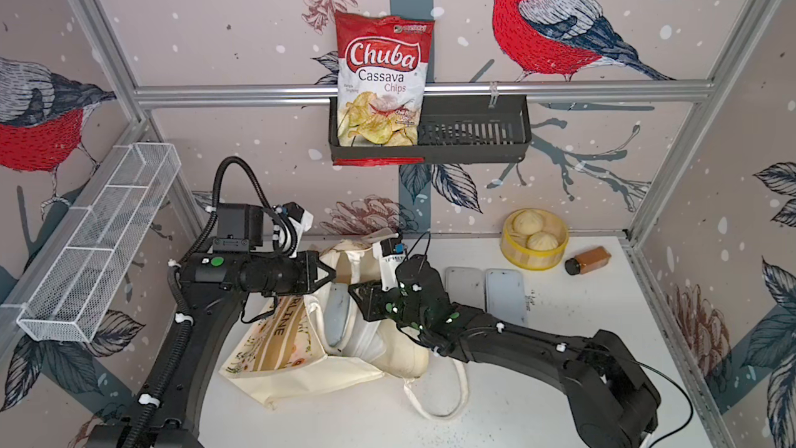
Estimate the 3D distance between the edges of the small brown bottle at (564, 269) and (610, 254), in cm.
12.7
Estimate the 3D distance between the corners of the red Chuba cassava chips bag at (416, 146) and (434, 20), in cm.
22.8
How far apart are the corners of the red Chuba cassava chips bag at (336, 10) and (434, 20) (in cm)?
18.3
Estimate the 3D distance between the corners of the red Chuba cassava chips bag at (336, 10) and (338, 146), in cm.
23.9
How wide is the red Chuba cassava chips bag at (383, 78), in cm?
17.2
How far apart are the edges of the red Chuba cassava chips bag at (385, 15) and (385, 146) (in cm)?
23.6
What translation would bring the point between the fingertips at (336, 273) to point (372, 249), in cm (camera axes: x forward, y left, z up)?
1.9, -6.1, 4.2
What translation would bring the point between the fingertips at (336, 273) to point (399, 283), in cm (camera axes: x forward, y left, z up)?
-9.3, -11.0, -1.6
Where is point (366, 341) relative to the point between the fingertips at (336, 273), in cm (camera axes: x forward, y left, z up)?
11.6, -4.5, -13.6
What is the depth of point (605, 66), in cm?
93.3
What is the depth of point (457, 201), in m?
1.21
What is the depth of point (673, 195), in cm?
113.0
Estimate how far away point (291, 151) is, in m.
1.08
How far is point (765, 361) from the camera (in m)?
0.83
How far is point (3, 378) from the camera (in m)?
0.66
